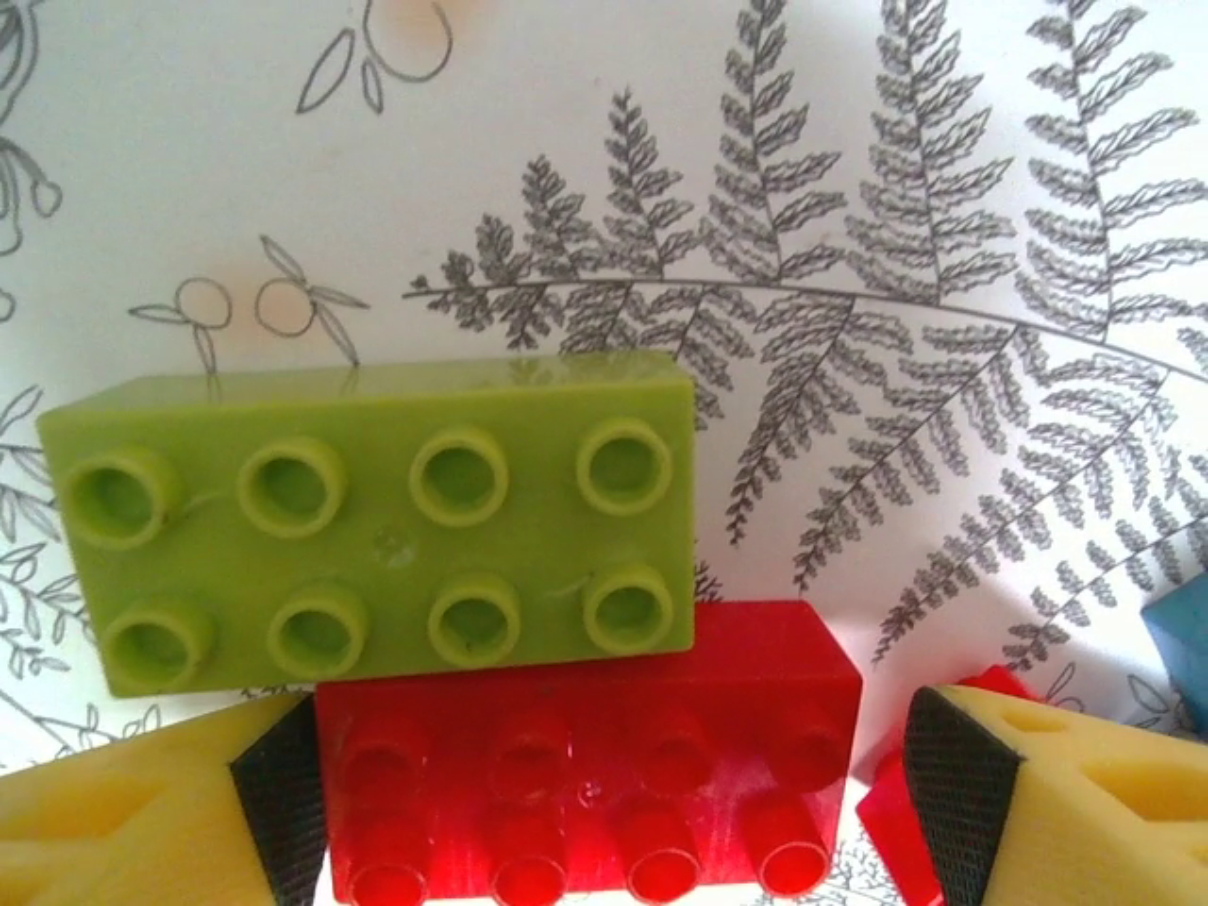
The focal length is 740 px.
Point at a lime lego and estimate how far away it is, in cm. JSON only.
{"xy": [380, 520], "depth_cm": 7.6}
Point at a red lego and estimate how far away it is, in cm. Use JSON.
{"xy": [587, 774], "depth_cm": 8.8}
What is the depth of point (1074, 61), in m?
0.087
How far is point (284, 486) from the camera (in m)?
0.075
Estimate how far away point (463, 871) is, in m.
0.090
